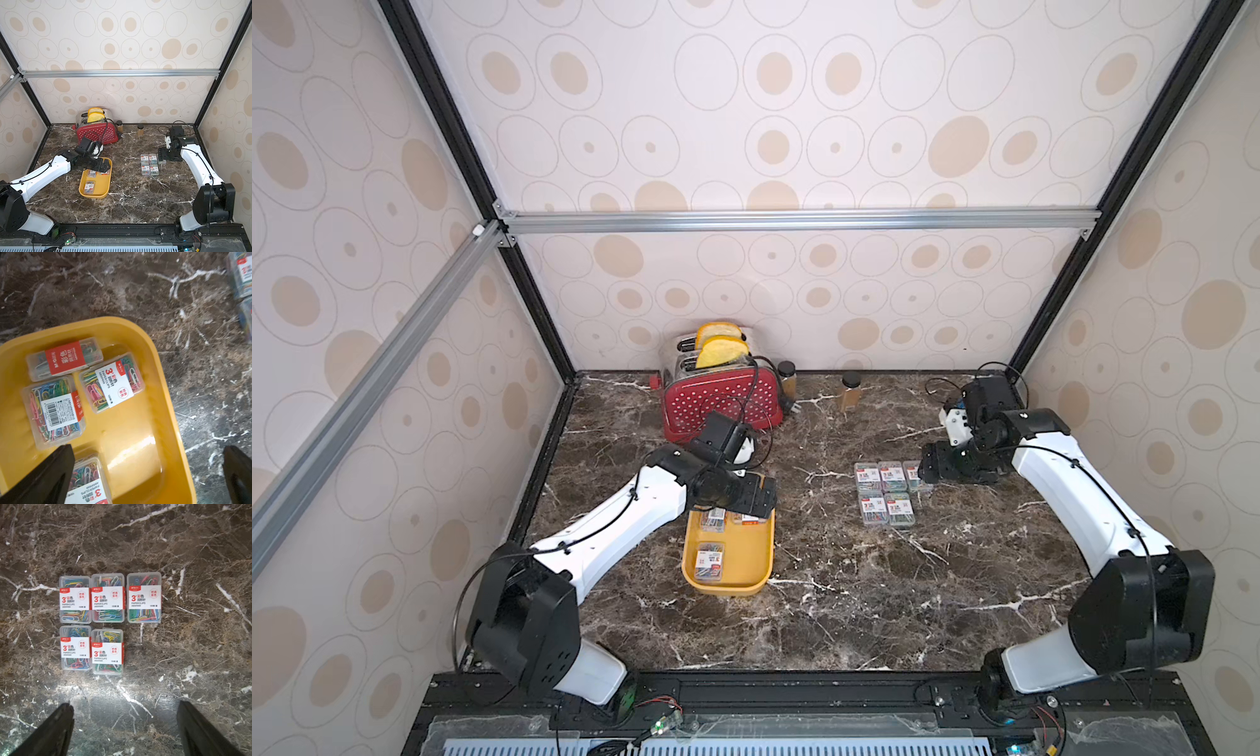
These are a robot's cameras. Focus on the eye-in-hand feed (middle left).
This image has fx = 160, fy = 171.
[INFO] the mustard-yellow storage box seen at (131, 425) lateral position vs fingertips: 22 millimeters to the left
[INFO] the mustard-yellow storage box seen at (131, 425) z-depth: 219 millimeters
